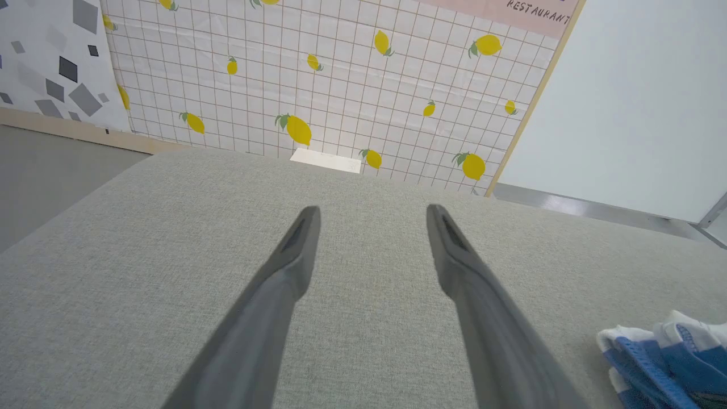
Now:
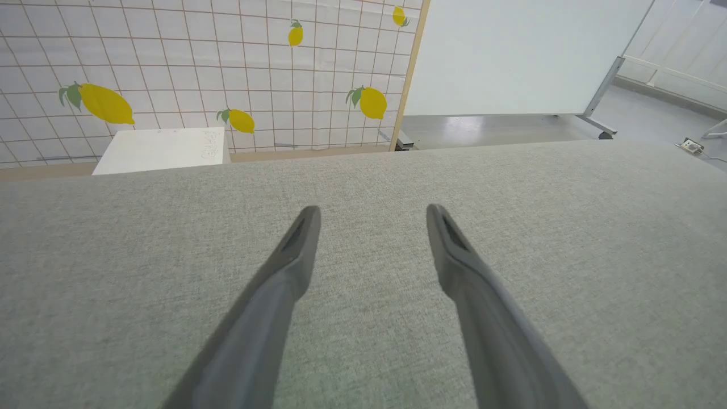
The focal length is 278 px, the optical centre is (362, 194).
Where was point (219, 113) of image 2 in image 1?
[361, 151]
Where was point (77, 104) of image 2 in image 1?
[283, 126]
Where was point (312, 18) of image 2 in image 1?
[443, 100]
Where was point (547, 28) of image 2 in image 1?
[659, 133]
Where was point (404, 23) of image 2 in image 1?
[513, 112]
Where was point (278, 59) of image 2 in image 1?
[412, 123]
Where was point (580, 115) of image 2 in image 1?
[695, 224]
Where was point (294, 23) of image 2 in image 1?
[430, 102]
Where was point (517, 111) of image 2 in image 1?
[617, 204]
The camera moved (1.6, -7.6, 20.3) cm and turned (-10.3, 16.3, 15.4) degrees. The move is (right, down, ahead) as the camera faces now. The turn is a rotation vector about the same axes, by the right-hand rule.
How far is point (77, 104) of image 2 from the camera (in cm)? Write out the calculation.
Match in image 1: (283, 126)
Lens distortion: too large to triangulate
Estimated depth: about 53.2 cm
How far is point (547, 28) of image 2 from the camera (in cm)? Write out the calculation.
Match in image 1: (659, 133)
Lens distortion: too large to triangulate
Estimated depth: about 98.1 cm
